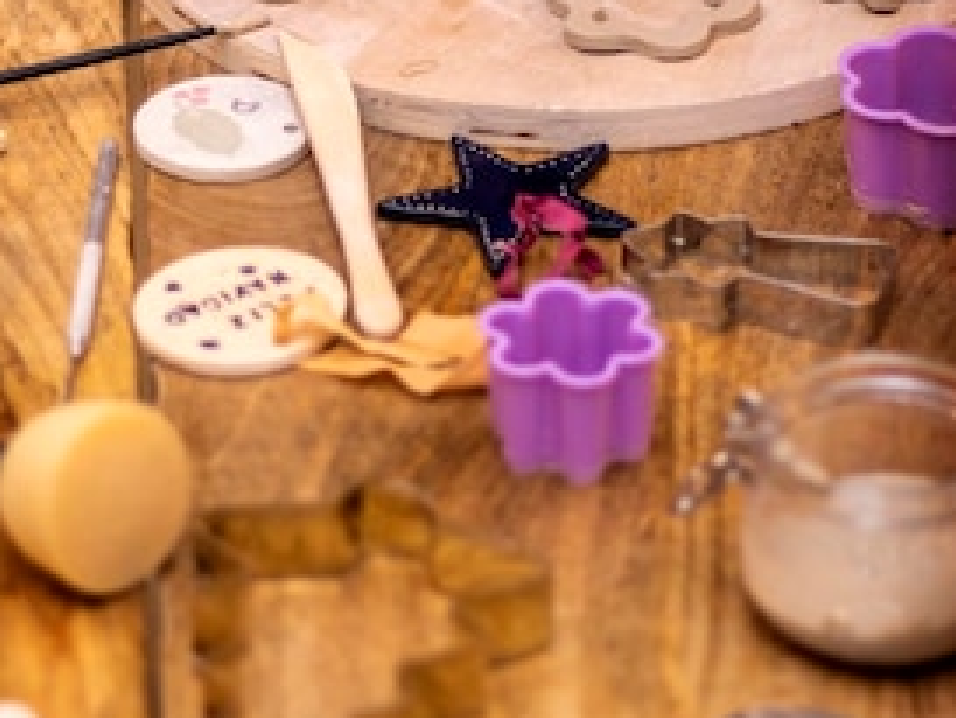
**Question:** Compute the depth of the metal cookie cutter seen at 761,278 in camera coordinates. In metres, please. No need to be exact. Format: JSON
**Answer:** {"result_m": 1.2}

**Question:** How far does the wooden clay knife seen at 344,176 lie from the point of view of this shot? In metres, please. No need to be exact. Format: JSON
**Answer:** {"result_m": 1.3}

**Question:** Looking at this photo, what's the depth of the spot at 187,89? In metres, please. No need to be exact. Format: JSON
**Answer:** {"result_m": 1.3}

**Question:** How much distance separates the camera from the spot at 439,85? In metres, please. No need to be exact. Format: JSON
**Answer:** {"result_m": 1.3}

